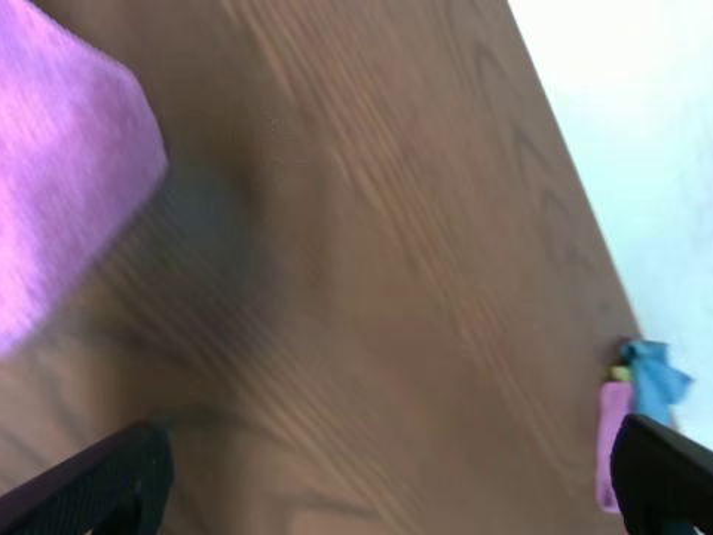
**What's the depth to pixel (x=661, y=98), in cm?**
56.4 centimetres, roughly.

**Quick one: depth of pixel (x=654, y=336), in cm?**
Depth: 87.0 centimetres.

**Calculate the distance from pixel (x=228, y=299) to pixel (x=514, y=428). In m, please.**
The distance is about 0.394 metres.

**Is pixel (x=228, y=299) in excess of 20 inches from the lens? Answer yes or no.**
no

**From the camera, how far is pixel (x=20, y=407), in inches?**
Maybe 9.6 inches.

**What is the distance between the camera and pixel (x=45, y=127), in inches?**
Around 7.1 inches.

